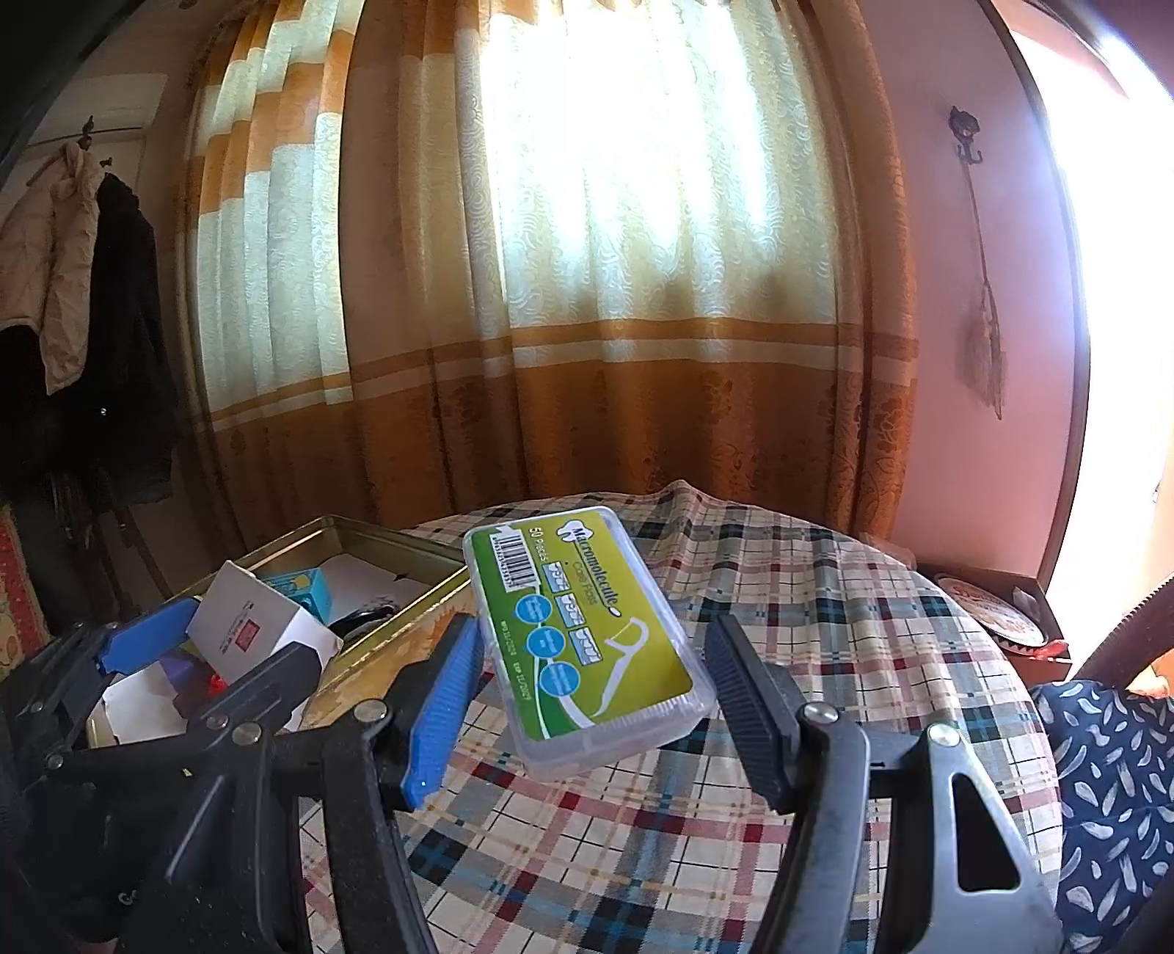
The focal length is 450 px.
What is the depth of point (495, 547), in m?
0.128
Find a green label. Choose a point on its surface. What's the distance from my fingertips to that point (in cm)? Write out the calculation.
Where the fingertips would meet: at (596, 629), depth ≈ 12.9 cm
Green label: at (588, 654), depth ≈ 10.7 cm
Ahead = object depth - fingertip depth = 10.7 - 12.9 = -2.2 cm
Right of the fingertips ≈ -0.2 cm
Down from the fingertips ≈ 0.0 cm
Straight-line distance = √(ahead² + right² + down²) = √((-2.2)² + (-0.2)² + 0.0²) = 2.2 cm
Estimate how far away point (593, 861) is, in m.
0.140
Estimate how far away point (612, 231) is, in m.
0.583
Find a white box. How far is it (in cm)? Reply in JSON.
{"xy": [242, 621], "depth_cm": 12.2}
